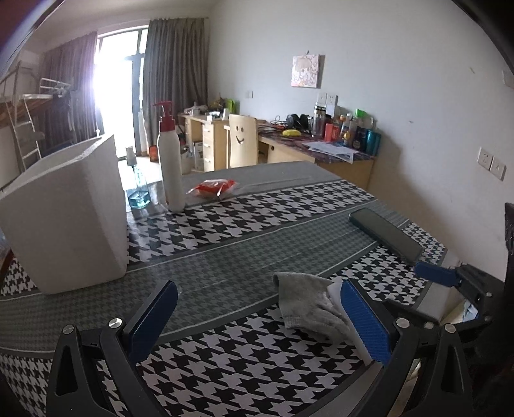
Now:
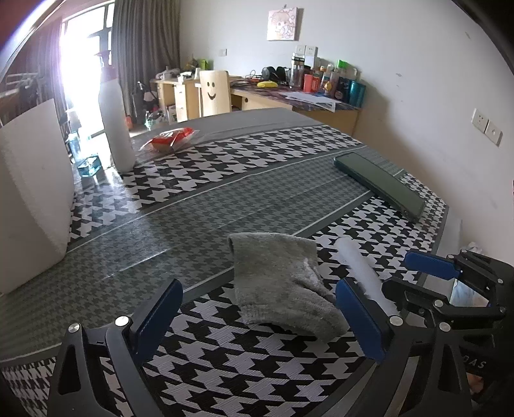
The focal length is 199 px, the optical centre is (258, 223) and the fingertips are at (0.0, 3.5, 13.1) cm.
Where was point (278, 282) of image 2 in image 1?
[306, 304]
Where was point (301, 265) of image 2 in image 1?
[321, 296]
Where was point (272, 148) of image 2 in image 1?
[300, 204]
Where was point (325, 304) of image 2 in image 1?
[336, 319]
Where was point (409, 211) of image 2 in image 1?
[407, 258]
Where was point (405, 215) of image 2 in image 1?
[404, 260]
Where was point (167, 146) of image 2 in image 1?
[214, 195]
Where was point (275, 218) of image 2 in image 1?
[303, 263]
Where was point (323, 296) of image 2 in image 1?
[335, 315]
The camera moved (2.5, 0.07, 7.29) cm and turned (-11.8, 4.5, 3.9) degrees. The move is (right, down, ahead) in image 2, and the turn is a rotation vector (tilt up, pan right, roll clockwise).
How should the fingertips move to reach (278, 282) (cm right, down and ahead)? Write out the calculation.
In image 1: (306, 304)
Lens distortion: too large to triangulate
Depth by eye ≈ 12.5 cm
Right of the camera = (x - centre x) * depth / focal length = (278 - 258) * 12.5 / 199 = 1.3 cm
Down from the camera = (y - centre y) * depth / focal length = (282 - 223) * 12.5 / 199 = 3.7 cm
From the fingertips = (right, down, depth) - fingertips = (1.3, 3.7, 12.5) - (0.0, 3.5, 13.1) = (1.3, 0.2, -0.6) cm
Would the fingertips close on that exact spot? yes
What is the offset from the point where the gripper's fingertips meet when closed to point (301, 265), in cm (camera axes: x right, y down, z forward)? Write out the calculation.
In image 1: (321, 296)
Lens distortion: too large to triangulate
Depth by eye ≈ 14.6 cm
Right of the camera ≈ 3.3 cm
Down from the camera ≈ 3.2 cm
From the fingertips = (right, down, depth) - fingertips = (3.3, 3.2, 14.6) - (0.0, 3.5, 13.1) = (3.3, -0.3, 1.5) cm
Would the fingertips close on that exact spot? no
